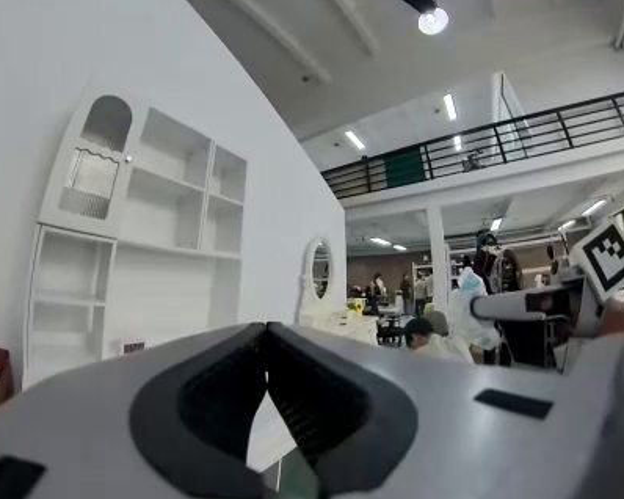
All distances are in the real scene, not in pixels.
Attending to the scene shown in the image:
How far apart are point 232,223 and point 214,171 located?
1.328ft

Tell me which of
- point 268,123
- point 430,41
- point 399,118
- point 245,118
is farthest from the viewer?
point 399,118

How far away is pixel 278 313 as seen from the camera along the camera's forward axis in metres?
1.89

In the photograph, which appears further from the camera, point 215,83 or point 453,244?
point 453,244

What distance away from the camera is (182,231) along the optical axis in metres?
1.13

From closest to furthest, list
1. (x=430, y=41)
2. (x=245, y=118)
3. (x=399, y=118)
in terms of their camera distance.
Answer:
(x=245, y=118) → (x=430, y=41) → (x=399, y=118)

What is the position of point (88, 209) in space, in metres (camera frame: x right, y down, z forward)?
(-0.787, -0.117, 0.598)

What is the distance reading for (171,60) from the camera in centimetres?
108.0

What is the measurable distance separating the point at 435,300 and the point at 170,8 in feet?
16.47

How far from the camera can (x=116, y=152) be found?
0.67 metres

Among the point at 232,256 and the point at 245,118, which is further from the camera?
the point at 245,118

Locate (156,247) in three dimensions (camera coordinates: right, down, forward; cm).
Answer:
(-65.8, 0.8, 86.7)

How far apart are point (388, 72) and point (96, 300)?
6270 millimetres

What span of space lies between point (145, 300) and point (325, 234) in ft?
6.00

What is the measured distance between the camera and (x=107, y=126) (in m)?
0.62

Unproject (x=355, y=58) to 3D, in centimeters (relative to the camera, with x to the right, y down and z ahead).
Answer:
(120.9, -430.7, 446.0)

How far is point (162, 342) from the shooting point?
1.09 metres

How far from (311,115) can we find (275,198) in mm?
4515

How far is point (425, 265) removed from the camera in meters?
7.21

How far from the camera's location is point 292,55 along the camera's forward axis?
4.27 metres

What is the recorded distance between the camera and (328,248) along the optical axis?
2.54 m

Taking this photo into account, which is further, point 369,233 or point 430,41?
point 369,233

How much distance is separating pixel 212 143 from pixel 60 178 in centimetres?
79.2
